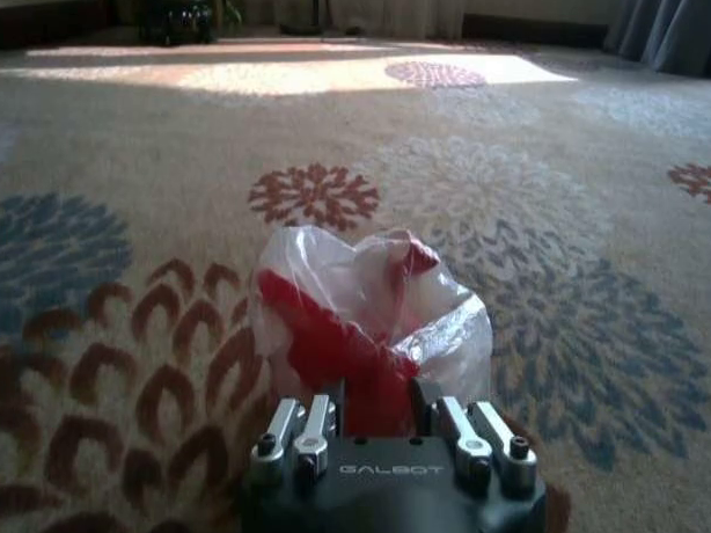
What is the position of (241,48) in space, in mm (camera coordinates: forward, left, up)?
(1511, 459, 658)

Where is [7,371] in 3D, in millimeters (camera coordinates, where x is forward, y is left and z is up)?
(330, 305, -69)

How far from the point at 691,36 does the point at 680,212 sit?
54.56 inches

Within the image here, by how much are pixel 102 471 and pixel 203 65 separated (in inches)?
46.94

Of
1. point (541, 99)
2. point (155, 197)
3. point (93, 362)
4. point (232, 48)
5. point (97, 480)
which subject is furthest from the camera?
point (232, 48)

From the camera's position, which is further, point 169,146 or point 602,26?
point 602,26

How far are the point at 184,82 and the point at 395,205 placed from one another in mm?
811

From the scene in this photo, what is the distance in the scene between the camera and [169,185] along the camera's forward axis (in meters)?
0.598

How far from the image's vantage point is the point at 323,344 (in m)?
0.200

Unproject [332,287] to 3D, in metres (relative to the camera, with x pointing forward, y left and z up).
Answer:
(0.216, 0.013, -0.009)

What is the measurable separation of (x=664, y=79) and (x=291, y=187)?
1.624 m

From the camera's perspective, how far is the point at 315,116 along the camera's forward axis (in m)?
0.894

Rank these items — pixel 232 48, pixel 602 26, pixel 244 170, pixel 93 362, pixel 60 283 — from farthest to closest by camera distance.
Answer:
pixel 602 26 → pixel 232 48 → pixel 244 170 → pixel 60 283 → pixel 93 362

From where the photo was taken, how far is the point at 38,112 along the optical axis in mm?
835

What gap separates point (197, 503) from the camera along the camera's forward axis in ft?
0.839

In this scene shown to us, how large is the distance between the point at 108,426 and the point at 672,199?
0.843 metres

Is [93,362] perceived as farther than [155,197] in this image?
No

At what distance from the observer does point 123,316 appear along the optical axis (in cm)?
38.2

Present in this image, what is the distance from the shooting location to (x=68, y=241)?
47.6 cm

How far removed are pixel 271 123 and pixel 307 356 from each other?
2.340 feet

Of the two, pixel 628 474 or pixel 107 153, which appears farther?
pixel 107 153

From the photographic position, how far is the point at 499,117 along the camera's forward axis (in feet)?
3.151

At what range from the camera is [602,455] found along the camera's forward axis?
0.291 m
